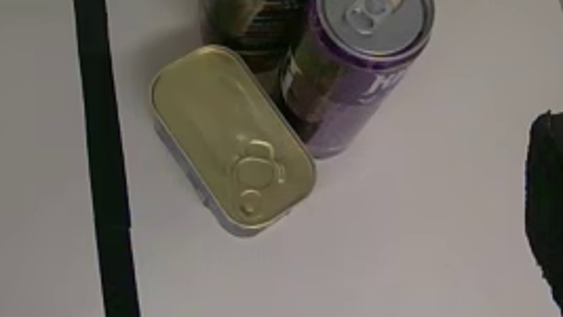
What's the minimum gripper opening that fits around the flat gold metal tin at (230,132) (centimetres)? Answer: Close to 5.8 centimetres.
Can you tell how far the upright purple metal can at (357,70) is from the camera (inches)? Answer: It's about 14.5 inches away.
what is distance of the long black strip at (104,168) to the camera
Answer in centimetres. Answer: Approximately 47.2 centimetres.
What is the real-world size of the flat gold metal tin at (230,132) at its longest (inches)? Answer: Roughly 4.0 inches at its longest.
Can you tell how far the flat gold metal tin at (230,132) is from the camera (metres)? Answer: 0.443 metres, roughly.
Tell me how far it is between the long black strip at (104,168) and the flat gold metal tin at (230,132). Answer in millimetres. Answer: About 83 millimetres.
